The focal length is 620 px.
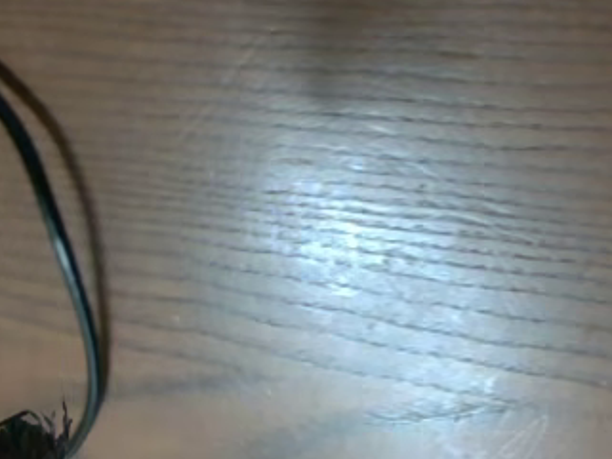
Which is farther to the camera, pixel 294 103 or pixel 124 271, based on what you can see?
pixel 124 271

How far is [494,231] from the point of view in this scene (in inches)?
6.26

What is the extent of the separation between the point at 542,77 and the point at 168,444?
0.576ft

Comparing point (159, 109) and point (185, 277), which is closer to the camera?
point (159, 109)

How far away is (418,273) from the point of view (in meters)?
0.170

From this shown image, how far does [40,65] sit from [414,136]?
3.95 inches

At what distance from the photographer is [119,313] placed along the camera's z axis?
20.3 centimetres

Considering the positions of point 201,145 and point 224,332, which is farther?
point 224,332

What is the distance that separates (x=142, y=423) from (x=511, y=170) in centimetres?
15.6

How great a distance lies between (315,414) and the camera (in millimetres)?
202

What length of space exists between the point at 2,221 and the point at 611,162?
6.89 inches

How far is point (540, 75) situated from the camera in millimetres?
140

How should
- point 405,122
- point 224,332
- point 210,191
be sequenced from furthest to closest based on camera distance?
point 224,332 → point 210,191 → point 405,122

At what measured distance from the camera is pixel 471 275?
0.166 meters

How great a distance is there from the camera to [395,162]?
158 millimetres

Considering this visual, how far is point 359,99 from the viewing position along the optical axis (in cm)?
15.3

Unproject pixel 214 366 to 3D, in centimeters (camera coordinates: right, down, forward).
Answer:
(-2.9, 4.5, 20.3)

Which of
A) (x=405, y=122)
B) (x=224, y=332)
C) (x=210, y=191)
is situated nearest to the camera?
(x=405, y=122)

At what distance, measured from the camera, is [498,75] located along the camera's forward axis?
142 mm

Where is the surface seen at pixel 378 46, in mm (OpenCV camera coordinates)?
(17, -43, 147)

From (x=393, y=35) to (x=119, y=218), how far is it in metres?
0.095

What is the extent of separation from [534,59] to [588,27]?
0.51 inches

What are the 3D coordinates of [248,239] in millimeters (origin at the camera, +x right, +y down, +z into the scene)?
(-16, 3, 178)
